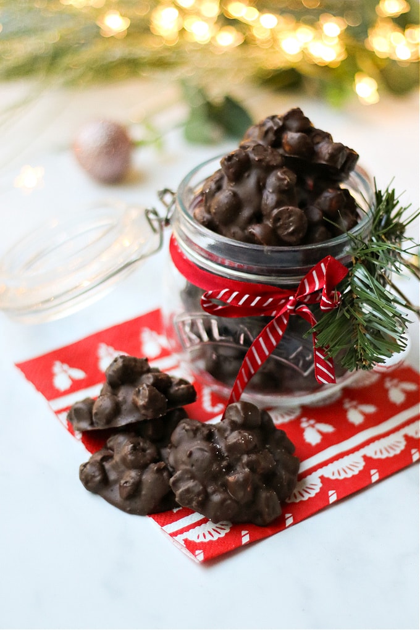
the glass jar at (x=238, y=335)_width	3.9 inches
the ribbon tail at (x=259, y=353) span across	0.4 inches
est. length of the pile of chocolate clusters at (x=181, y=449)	4.4 inches
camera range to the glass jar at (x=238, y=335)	19.9 inches
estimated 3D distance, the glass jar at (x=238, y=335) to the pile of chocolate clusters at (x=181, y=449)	2.9 inches
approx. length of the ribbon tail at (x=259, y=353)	2.1 inches
